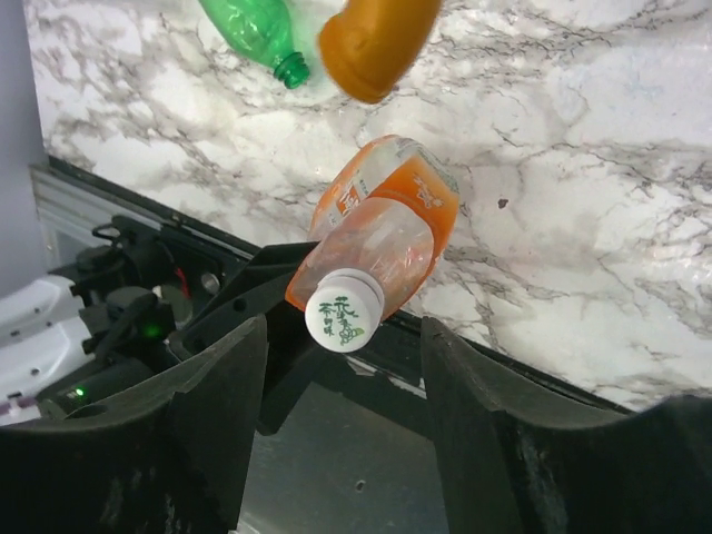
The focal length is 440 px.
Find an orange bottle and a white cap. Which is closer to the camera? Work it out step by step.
Orange bottle: at (384, 217), depth ≈ 21.0 cm
White cap: at (345, 308), depth ≈ 17.3 cm
Depths: 17.3 < 21.0
Answer: white cap
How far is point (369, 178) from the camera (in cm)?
27.8
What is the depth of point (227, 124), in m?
0.48
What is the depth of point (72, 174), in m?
0.65
